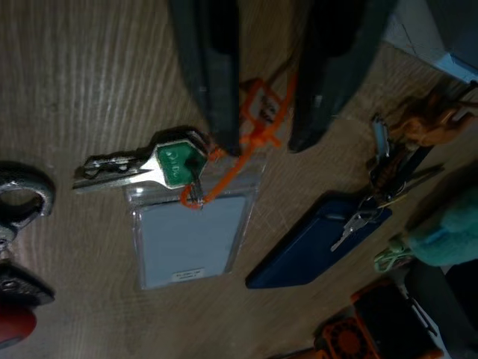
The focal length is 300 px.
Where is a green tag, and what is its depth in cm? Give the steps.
Position in the image: (173, 156)
Endpoints: (163, 169), (203, 155)
Apparent span = sqrt((203 - 163)^2 + (169 - 155)^2) = 42 px
Physical span: about 1.9 cm
Distance from the camera = focal length * physical span / apparent span = 300 * 1.9 / 42 = 13.6 cm
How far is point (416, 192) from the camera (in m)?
0.22
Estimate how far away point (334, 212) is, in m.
0.20
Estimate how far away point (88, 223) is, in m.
0.15
